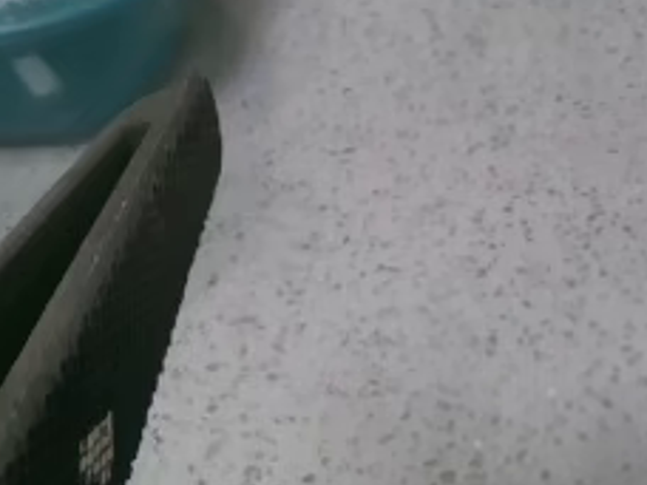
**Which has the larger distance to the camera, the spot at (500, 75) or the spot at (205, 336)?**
spot at (500, 75)

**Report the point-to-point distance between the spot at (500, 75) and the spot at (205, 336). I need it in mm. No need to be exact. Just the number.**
167

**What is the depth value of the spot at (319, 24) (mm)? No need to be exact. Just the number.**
418

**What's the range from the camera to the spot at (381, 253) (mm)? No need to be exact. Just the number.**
335

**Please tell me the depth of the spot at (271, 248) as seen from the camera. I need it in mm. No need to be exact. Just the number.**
341

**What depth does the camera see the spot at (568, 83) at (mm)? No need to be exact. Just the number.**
379

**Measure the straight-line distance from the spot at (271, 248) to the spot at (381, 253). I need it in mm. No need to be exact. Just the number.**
40

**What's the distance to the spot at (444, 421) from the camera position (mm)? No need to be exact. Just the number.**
292

